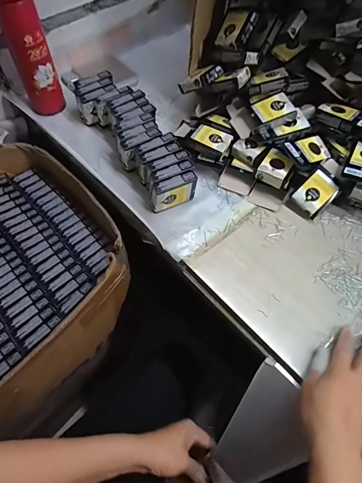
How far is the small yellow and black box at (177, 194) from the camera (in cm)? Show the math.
Endpoints: (150, 200), (197, 182)
True size ~ 7.8 cm
Size in the image = sqrt((197 - 150)**2 + (200 - 182)**2) = 50 px
Focal length ~ 330 px
Depth = focal length * true size / size in the image = 330 * 7.8 / 50 = 51.5 cm
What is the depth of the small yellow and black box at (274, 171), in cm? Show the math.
Endpoints: (281, 152), (264, 183)
True size ~ 5.9 cm
Size in the image = sqrt((281 - 264)**2 + (183 - 152)**2) = 35 px
Depth = focal length * true size / size in the image = 330 * 5.9 / 35 = 55.6 cm
